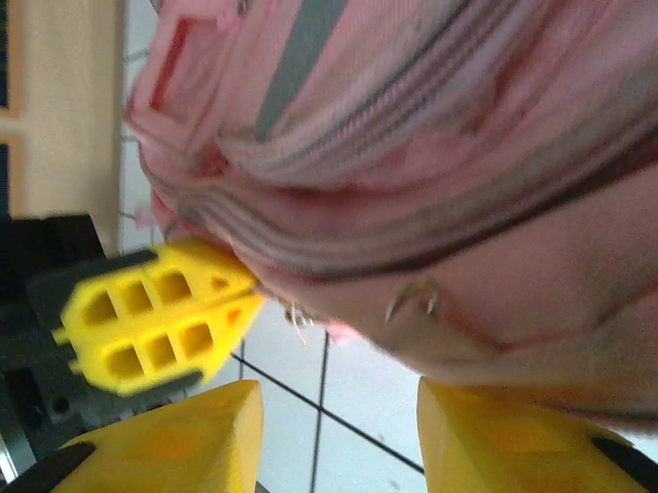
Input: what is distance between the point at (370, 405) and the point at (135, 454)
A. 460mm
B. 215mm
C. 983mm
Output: B
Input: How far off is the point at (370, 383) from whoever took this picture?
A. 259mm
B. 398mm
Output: A
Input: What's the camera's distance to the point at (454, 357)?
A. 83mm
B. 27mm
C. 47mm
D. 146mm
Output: A
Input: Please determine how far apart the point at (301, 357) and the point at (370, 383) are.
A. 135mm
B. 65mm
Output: B
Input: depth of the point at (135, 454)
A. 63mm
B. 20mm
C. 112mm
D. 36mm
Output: A
